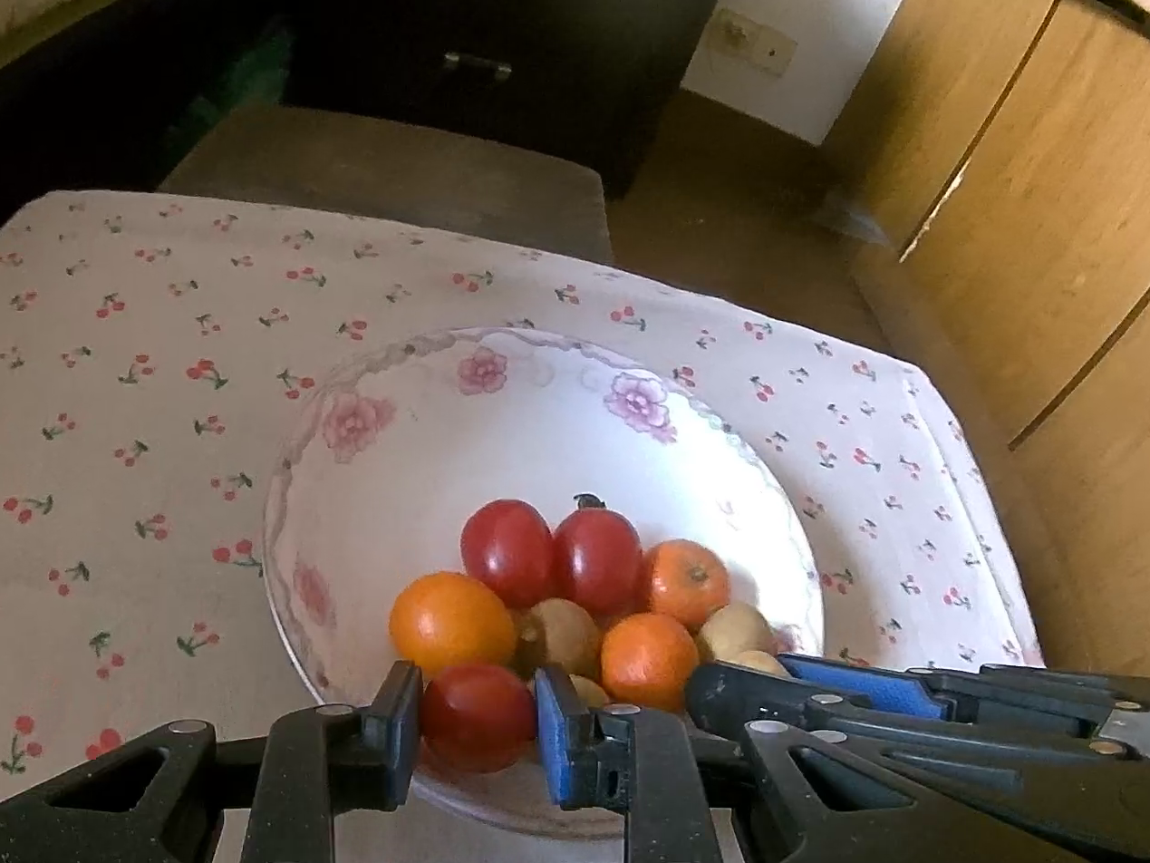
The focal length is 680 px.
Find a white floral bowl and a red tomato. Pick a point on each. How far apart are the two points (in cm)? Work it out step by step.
White floral bowl: pixel (416, 447), depth ~ 24.1 cm
Red tomato: pixel (478, 717), depth ~ 14.5 cm
Difference in the image plane ~ 7.3 cm
Depth difference = 24.1 - 14.5 = 9.6 cm
Distance = sqrt(difference in the image plane**2 + depth difference**2) = sqrt(7.3**2 + 9.6**2) = 12.1 cm
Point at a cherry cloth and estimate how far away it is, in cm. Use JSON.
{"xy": [33, 474], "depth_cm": 20.6}
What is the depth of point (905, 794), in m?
0.070
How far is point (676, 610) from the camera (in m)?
0.208
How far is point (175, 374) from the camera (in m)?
0.250
